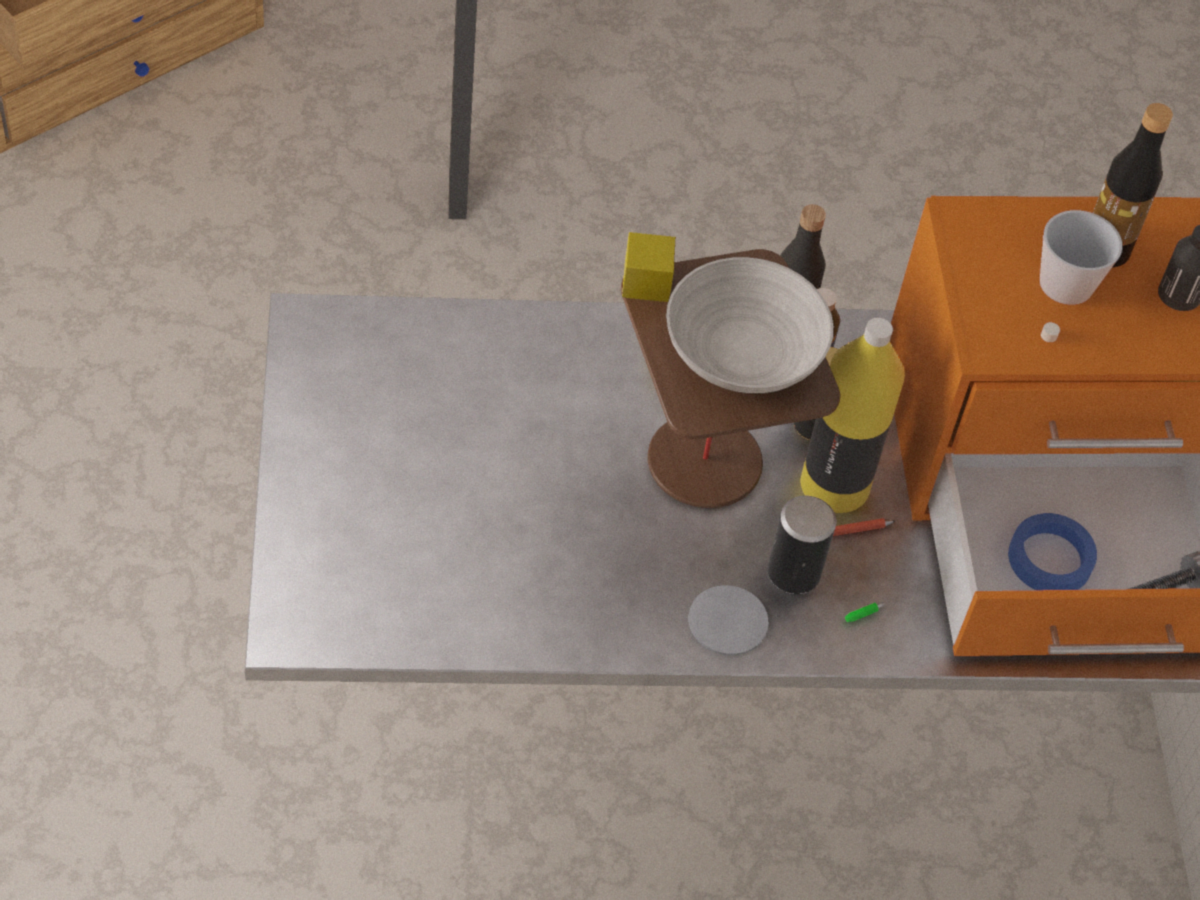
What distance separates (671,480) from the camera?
2846mm

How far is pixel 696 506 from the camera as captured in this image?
2833 mm

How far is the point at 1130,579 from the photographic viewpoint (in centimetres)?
280.6

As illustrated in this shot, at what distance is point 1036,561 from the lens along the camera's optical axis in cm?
281.0

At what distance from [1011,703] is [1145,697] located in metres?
0.23

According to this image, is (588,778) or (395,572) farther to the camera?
(588,778)

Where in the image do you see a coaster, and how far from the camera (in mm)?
[728,620], 2737 mm

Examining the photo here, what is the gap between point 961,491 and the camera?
2864 mm

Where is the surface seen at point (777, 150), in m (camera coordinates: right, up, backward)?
(0.344, 0.580, -4.433)

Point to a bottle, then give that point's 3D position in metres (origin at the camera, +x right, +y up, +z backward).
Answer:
(1134, 179), at (0.610, 0.309, -2.611)

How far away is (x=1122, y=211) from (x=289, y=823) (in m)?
1.62

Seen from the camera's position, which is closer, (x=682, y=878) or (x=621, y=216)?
(x=682, y=878)

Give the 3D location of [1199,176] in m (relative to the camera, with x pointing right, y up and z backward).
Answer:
(1.174, 0.536, -4.484)

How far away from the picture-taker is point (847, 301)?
13.848 ft

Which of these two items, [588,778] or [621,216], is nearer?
[588,778]

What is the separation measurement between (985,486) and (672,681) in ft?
1.60

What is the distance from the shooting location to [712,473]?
9.375ft

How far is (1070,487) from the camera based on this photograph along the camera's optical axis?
2.88 meters

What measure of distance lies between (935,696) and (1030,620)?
1.09 m
